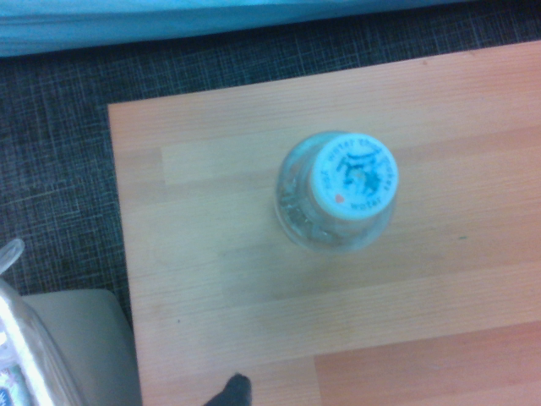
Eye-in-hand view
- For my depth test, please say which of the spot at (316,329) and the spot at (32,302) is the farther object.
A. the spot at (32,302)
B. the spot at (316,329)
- A
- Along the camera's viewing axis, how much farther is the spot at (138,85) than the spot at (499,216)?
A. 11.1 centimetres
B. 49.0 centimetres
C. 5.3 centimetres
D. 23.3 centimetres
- B
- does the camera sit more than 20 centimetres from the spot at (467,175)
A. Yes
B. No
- A
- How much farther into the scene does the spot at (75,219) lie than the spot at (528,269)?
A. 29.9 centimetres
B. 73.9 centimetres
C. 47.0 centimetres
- C
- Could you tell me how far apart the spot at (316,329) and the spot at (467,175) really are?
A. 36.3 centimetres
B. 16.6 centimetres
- B
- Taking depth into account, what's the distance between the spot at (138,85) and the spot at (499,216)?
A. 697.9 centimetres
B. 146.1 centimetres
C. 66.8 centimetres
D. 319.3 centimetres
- C
